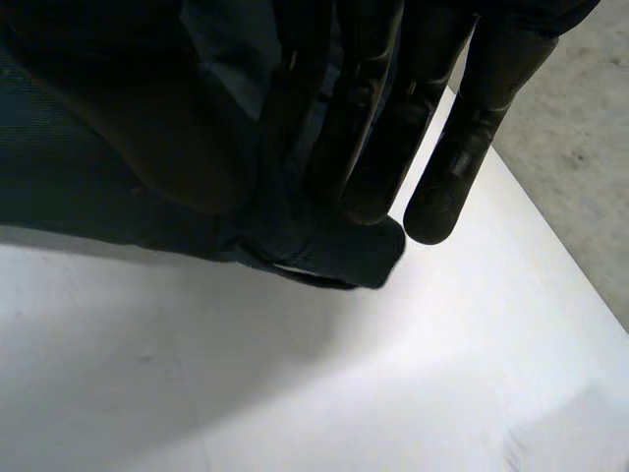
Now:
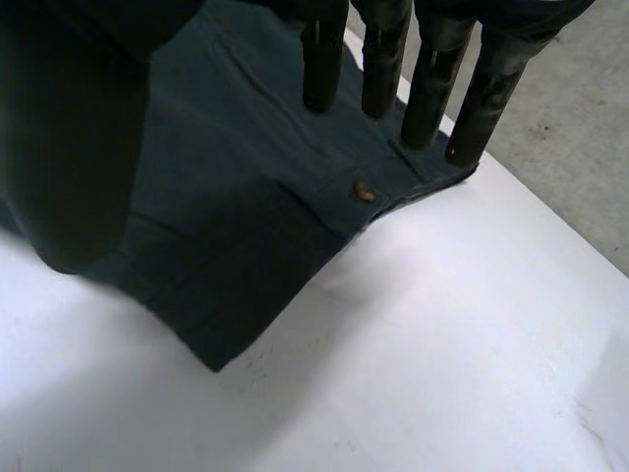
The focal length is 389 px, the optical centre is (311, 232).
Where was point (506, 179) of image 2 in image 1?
[522, 202]
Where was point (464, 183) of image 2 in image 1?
hidden
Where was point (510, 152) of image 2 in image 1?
[535, 177]
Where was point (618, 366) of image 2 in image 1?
[584, 420]
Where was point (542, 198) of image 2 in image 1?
[558, 233]
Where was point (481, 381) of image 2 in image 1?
[392, 369]
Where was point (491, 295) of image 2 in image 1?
[450, 293]
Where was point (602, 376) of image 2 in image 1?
[559, 422]
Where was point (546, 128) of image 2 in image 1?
[580, 157]
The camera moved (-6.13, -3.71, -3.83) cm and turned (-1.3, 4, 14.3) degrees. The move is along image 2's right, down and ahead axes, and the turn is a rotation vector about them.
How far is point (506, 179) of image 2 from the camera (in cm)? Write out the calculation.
Match in image 1: (522, 202)
Lens distortion: small
With the camera's turn undone = (522, 202) rotated by (1.3, -4, -14.3) degrees = (475, 148)
Shift in x = 475 - 506 = -31 px
Pixels from centre = 475 - 311 = 164 px
Depth = (focal length * move right - pixels from centre * move ahead) / shift = (389 * (-6.13) - 164 * (-3.83)) / (-31) = (-2384.57 - (-628.12)) / (-31) = -1756.45 / (-31) = 56.7 cm
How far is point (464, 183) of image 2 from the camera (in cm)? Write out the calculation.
Match in image 1: hidden, so can't triangulate
Depth by eye ≈ 45.0 cm
